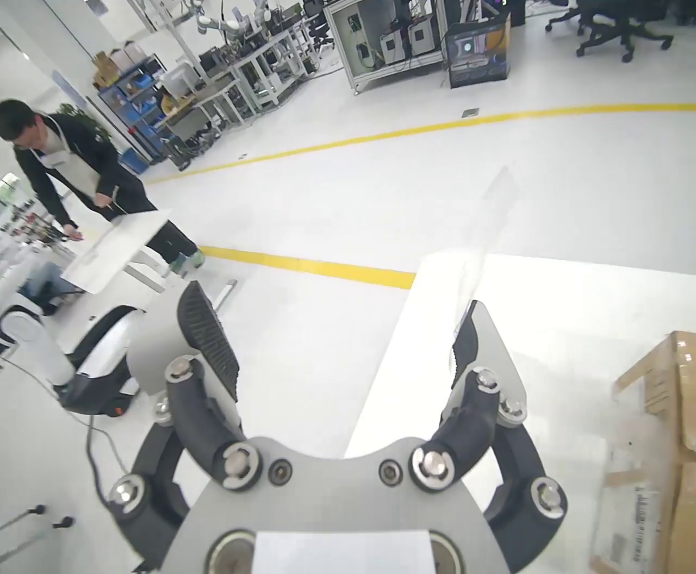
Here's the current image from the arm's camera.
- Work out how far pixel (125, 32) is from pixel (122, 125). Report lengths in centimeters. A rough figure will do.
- 148 centimeters.
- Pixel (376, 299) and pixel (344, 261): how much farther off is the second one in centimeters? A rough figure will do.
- 24 centimeters.
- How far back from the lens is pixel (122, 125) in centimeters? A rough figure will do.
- 441 centimeters.
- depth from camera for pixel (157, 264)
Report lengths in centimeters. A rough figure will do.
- 146 centimeters.
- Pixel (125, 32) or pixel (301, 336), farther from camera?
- Pixel (125, 32).
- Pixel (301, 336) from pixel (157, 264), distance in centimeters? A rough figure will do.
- 94 centimeters.
